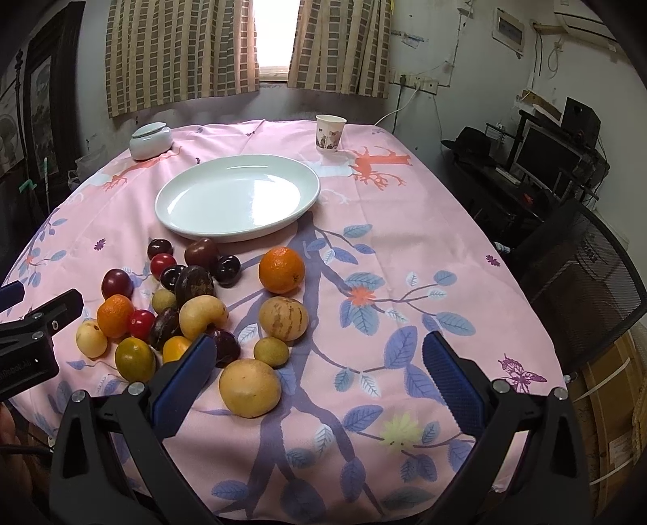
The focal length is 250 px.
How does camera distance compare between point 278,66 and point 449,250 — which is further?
point 278,66

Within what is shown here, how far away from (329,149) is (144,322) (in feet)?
1.73

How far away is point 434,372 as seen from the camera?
0.304 ft

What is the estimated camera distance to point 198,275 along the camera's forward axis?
0.21 meters

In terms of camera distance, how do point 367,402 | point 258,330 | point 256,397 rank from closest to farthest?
point 256,397
point 367,402
point 258,330

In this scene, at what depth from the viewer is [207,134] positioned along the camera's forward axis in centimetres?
63.7

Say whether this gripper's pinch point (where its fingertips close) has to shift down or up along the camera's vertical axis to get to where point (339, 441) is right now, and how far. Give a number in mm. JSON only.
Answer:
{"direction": "down", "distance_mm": 82}

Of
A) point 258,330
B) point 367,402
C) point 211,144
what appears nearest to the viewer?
point 367,402

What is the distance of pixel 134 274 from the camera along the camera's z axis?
242 millimetres

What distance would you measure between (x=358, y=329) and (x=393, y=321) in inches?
1.39

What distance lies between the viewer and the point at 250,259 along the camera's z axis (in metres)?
0.28

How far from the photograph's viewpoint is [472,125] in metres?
1.10

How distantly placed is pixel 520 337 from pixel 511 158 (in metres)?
1.49

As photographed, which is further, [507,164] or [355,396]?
[507,164]

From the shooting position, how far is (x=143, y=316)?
0.18 metres

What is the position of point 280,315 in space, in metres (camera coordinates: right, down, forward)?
(-0.031, 0.040, 0.189)

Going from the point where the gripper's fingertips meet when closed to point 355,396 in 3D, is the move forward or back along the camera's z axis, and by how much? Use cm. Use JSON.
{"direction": "forward", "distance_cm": 4.3}

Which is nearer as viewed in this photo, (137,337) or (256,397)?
(256,397)

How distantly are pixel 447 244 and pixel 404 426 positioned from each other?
25.0 centimetres

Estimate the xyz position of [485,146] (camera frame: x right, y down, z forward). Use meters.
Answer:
(0.838, -0.595, 0.950)

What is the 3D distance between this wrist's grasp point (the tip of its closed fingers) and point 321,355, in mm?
84

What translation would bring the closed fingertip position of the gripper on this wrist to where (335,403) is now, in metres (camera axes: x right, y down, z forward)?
(0.010, 0.070, 0.039)

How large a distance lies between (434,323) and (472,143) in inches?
47.01

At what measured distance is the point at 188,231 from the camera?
0.842ft

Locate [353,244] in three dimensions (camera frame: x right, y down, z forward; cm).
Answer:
(4.1, -2.5, 30.7)

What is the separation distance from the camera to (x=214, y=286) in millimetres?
231

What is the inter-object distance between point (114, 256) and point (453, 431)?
43.6 cm
